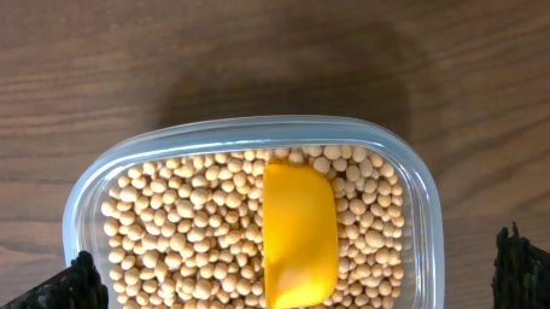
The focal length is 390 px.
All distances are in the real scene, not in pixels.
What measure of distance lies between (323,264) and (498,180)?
133mm

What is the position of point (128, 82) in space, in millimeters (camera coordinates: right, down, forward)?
(-86, -42, 230)

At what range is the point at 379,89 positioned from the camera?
223mm

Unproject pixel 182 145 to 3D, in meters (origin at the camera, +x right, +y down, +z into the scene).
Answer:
(-0.039, -0.004, 0.166)

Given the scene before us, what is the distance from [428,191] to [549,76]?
0.127m

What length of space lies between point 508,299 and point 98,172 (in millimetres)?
150

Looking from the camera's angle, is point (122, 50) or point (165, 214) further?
point (122, 50)

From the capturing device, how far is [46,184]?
0.243 meters

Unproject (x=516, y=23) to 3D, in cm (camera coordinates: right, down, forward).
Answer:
(13.7, -7.4, 21.4)

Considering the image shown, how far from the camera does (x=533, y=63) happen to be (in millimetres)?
217

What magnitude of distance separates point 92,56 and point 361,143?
166 mm

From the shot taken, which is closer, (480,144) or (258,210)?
(258,210)

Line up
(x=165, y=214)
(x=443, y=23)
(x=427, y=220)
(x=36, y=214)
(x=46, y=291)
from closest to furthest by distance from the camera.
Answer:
1. (x=46, y=291)
2. (x=427, y=220)
3. (x=165, y=214)
4. (x=443, y=23)
5. (x=36, y=214)

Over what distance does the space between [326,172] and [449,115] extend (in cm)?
9.8

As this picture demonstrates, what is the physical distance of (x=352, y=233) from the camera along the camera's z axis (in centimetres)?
18.0

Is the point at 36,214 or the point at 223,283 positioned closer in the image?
the point at 223,283

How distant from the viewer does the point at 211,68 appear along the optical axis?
0.226 meters

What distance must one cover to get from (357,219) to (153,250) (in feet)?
0.316

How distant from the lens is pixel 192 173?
17.8cm

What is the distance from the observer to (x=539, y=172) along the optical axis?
0.227 meters

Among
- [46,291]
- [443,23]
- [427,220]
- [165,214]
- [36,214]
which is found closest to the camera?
[46,291]

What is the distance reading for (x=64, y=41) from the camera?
0.228 metres

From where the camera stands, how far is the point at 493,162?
0.227 metres
